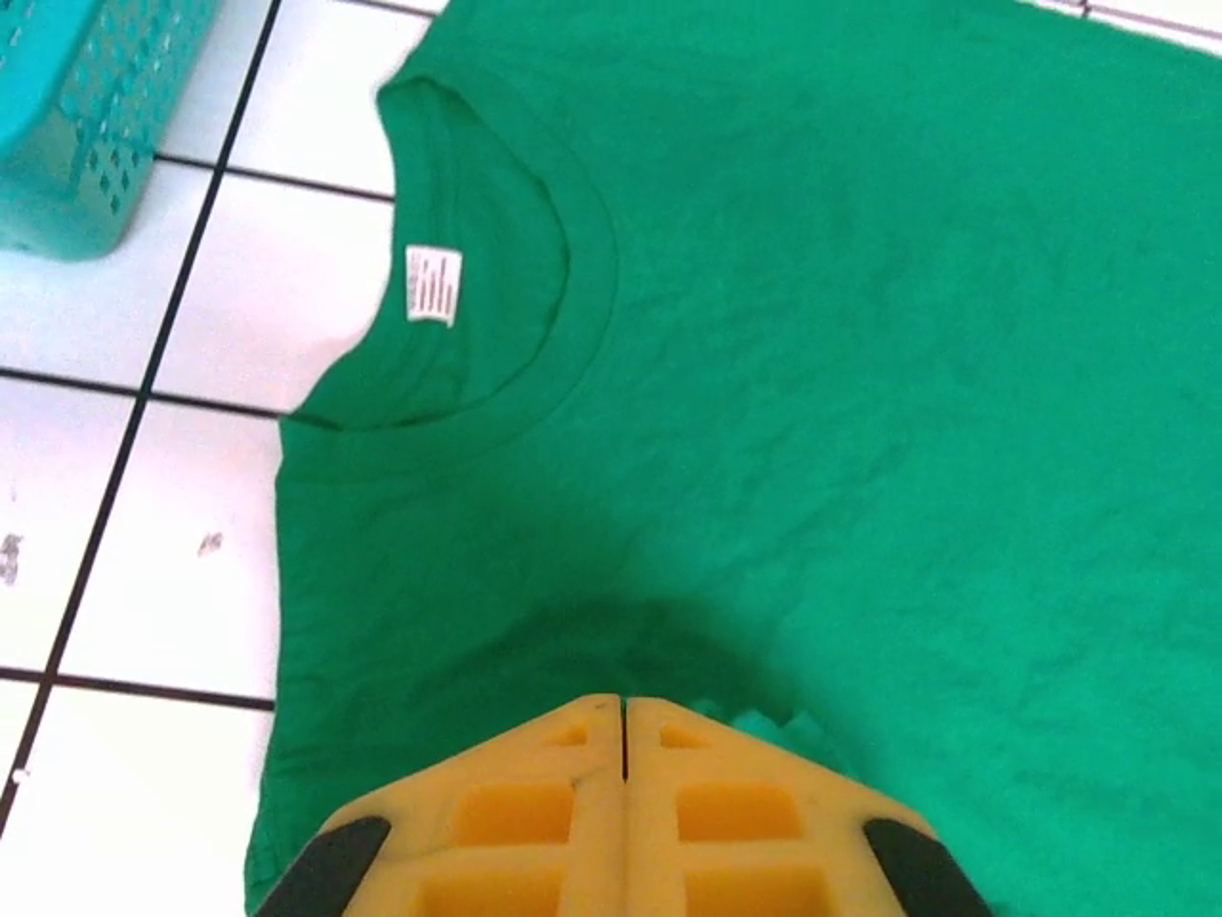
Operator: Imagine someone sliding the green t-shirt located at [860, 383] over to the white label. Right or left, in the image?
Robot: left
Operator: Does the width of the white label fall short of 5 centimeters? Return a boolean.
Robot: true
